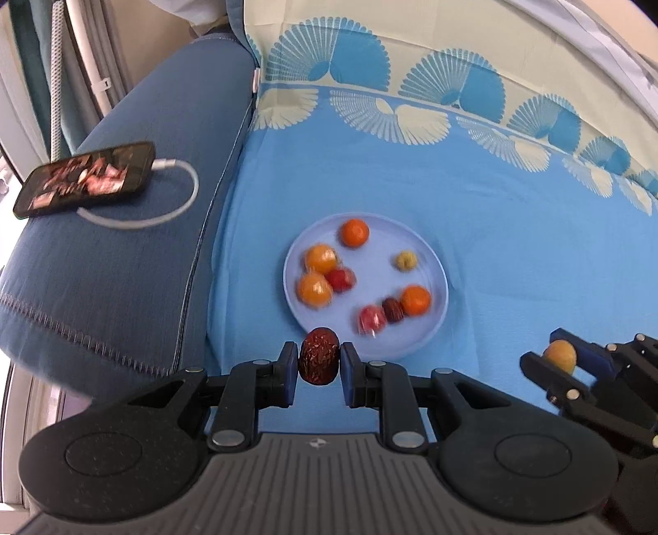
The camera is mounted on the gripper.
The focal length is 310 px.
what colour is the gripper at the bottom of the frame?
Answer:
The gripper is black.
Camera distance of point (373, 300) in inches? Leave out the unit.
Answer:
14.2
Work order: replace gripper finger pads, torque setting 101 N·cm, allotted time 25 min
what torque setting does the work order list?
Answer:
101 N·cm
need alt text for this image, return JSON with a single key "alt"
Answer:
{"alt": "A black robot gripper holds a dark red, wrinkled date-like fruit near a plate of small fruits on a blue cloth."}
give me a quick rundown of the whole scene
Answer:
A black gripper is holding a wrinkled, dark reddish-brown item in front of a round plate with small orange, red and yellowish fruits on it. The plate sits on a blue sheet with a fan-shaped pattern along its far edge. To the left, a phone with a white cable plugged in rests on blue denim-like fabric, and part of another black gripper shows on the right holding a small orange-yellow item.
